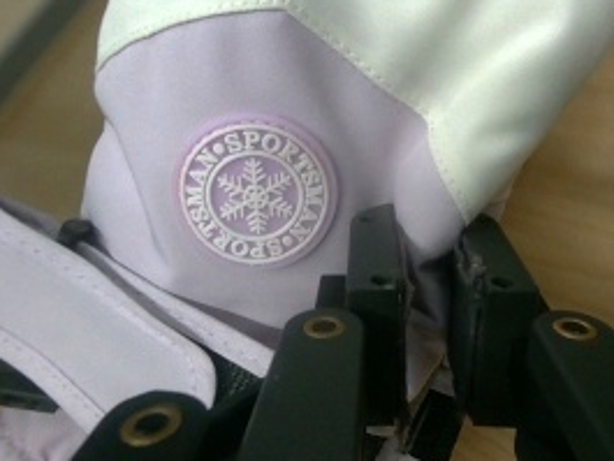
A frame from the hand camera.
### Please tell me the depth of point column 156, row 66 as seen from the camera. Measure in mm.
85 mm

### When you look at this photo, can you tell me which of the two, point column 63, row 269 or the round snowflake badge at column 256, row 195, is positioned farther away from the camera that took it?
point column 63, row 269

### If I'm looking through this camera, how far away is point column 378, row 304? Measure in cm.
7.4 cm

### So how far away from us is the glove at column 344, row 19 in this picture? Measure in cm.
8.1 cm

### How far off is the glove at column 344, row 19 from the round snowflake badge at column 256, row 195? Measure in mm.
33 mm

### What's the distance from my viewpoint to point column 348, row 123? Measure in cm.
8.8 cm

